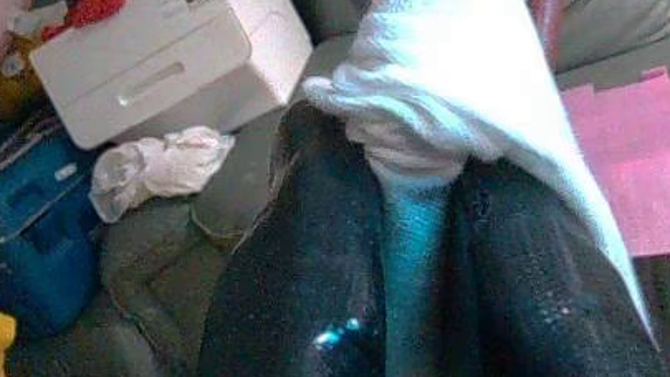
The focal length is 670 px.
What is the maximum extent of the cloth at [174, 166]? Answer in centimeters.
24.5
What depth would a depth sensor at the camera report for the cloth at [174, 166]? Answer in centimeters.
100.4
